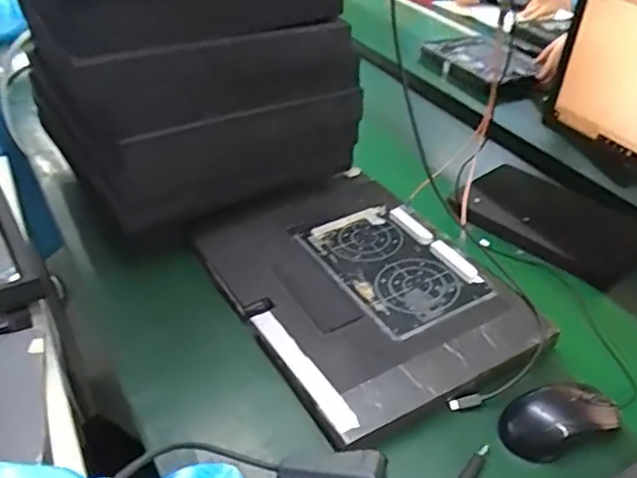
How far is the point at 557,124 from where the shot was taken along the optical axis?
0.901 m

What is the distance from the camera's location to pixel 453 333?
1.902ft

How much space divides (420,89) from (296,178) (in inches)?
25.69

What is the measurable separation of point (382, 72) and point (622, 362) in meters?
0.729

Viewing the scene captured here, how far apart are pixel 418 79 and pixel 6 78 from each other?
77.4cm

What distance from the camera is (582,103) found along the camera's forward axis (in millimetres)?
854

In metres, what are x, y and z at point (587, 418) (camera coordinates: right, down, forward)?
(0.237, 0.158, 0.490)

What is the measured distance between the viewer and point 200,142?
645 mm

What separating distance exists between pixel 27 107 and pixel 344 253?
61.9 cm

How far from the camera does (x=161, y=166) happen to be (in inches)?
25.19

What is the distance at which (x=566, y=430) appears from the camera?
19.24 inches

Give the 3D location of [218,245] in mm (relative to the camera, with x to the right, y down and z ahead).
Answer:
(-113, 9, 693)

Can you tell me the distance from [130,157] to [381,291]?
0.287 m

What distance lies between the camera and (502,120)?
1213mm

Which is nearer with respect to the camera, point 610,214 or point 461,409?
point 461,409

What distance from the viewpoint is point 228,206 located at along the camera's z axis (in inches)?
27.97

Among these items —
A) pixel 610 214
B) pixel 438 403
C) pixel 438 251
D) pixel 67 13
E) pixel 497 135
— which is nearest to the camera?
pixel 438 403

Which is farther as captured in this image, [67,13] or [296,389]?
[67,13]

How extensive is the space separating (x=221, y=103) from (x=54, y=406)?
40.8 cm

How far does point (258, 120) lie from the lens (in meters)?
0.672

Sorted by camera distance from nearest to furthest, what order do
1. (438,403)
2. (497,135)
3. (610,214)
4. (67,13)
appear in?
(438,403), (67,13), (610,214), (497,135)

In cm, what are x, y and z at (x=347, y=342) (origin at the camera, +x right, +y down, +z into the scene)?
(2.9, 10.2, 57.4)

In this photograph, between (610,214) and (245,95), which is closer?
(245,95)
